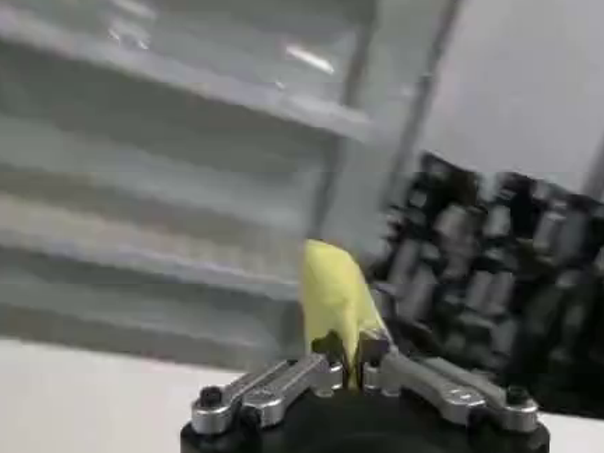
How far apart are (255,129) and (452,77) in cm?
71.0

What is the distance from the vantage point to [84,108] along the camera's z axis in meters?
1.184

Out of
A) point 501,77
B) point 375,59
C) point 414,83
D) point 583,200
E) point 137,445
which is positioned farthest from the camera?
point 501,77

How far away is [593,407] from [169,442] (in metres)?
1.445

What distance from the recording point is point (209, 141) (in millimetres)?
1257

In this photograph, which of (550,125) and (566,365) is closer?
(566,365)

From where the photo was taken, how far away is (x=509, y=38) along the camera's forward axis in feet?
4.951

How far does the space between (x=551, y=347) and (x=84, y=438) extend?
53.10 inches

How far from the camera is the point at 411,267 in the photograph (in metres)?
1.175

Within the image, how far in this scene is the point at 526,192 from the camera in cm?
120.5

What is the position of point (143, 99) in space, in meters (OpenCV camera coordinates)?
(-0.404, -0.323, 1.201)

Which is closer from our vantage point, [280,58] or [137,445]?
[137,445]

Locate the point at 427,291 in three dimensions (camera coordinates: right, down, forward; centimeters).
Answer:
(30.3, 15.7, 109.9)

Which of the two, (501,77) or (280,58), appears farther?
(501,77)

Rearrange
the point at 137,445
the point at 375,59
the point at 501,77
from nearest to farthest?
the point at 137,445, the point at 375,59, the point at 501,77

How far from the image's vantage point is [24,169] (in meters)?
1.177

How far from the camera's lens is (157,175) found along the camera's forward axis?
1.263 metres

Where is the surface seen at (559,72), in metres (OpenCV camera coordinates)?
(0.907, -0.543, 1.581)

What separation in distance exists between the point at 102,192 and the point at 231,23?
549 millimetres

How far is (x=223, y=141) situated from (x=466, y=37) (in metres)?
0.870

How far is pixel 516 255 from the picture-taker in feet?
4.150

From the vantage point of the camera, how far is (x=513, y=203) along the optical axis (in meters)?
1.238

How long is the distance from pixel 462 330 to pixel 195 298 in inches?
29.89
